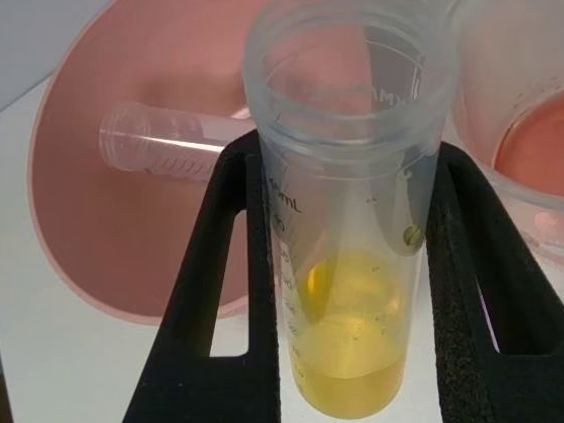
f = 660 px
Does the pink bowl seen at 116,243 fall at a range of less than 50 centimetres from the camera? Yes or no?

Yes.

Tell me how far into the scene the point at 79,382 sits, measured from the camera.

I'd estimate 33.2 centimetres.

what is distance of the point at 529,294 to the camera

Around 8.8 centimetres.

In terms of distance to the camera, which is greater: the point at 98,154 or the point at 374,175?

The point at 98,154 is further away.

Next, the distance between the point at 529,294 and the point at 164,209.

Approximately 23.9 centimetres.

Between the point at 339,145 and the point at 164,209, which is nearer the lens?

The point at 339,145.

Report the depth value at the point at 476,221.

Depth: 10.4 centimetres.

